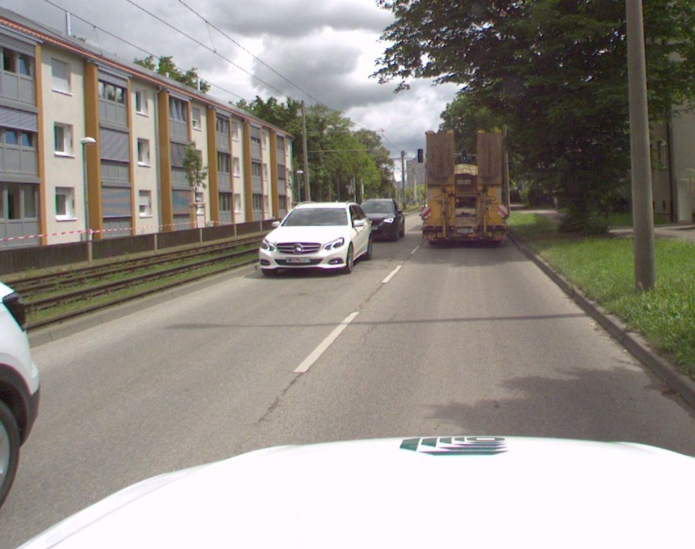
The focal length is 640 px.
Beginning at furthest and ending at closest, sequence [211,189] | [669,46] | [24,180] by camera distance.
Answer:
[211,189], [24,180], [669,46]

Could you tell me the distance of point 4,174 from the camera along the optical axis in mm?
24757

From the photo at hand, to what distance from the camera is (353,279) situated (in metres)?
12.6

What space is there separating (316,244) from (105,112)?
2162cm

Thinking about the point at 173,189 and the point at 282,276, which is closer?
the point at 282,276

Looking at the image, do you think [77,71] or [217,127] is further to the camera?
[217,127]

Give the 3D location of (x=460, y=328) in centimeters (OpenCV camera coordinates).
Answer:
(135, 61, 748)

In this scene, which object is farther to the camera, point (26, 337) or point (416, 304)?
point (416, 304)

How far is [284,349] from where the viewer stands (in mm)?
6859

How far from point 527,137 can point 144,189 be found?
21.3 metres

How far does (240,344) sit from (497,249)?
41.7ft

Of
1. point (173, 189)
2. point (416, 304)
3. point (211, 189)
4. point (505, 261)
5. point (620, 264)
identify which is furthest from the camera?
point (211, 189)

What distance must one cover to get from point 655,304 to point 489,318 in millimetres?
2136

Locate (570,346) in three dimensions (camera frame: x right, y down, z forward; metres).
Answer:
(2.26, 0.72, 6.28)

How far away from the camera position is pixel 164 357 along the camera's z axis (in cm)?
688

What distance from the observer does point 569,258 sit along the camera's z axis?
1227 centimetres

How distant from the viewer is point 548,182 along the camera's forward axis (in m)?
18.7

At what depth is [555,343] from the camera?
657 centimetres

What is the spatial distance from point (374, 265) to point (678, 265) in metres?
7.24

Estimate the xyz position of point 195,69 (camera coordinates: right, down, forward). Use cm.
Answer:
(-1475, -2034, 6513)

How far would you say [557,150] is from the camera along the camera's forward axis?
19.2 m

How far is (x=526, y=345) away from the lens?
646 cm

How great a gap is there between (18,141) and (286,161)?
34.6m
